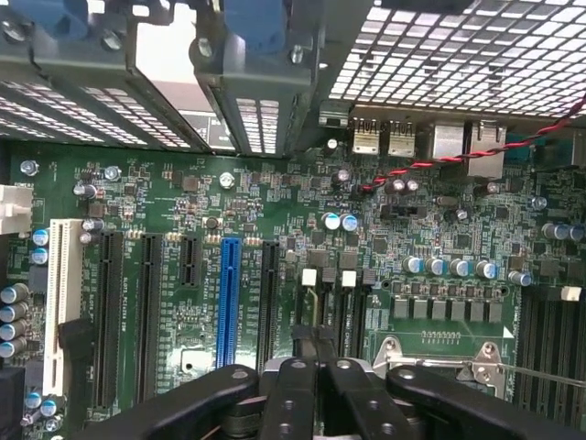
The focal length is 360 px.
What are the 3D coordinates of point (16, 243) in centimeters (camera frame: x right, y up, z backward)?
(-14.2, -1.0, -18.4)

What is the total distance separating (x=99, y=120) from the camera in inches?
5.13

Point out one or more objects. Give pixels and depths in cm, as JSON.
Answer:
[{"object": "motherboard", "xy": [183, 192], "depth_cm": 18.8}]

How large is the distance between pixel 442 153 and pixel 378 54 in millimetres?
74

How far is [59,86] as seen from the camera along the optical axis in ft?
0.305

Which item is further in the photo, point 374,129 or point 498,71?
point 374,129

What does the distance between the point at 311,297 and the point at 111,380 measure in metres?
0.112

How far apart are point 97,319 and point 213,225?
0.249 feet

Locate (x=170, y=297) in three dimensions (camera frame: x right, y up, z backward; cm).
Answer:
(-6.4, -3.8, -18.9)

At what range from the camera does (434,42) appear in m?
0.099

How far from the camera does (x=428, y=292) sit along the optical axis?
19.5 centimetres

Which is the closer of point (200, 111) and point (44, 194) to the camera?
point (200, 111)

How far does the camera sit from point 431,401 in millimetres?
92

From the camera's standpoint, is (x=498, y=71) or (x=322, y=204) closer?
(x=498, y=71)

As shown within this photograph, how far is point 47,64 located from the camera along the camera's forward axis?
0.080 meters

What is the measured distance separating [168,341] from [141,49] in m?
0.152

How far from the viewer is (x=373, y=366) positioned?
194 millimetres

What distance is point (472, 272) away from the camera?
0.197 metres
